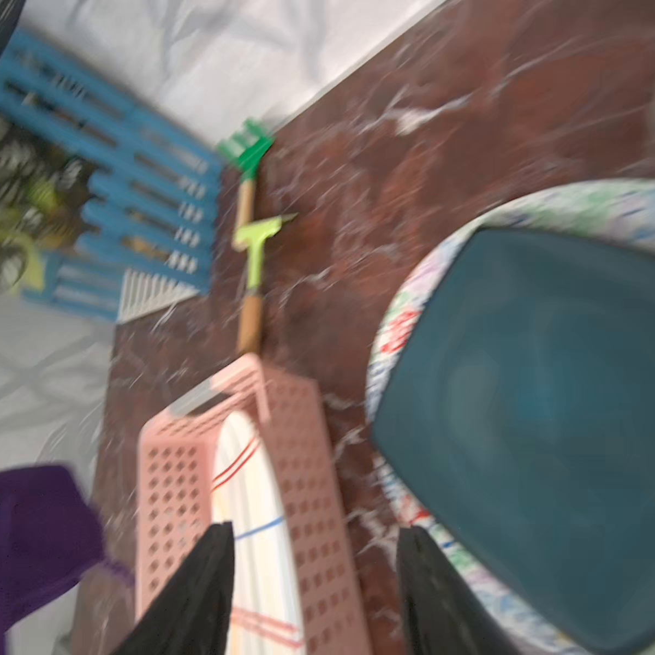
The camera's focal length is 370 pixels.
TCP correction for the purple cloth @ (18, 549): 261 mm to the left, then 211 mm down.
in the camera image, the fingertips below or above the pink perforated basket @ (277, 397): Below.
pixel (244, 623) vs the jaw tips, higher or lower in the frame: Lower.
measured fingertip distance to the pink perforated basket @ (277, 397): 211 mm.
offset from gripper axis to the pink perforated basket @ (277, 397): 37 mm to the left, then 93 mm down.
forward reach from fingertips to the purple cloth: 141 mm.
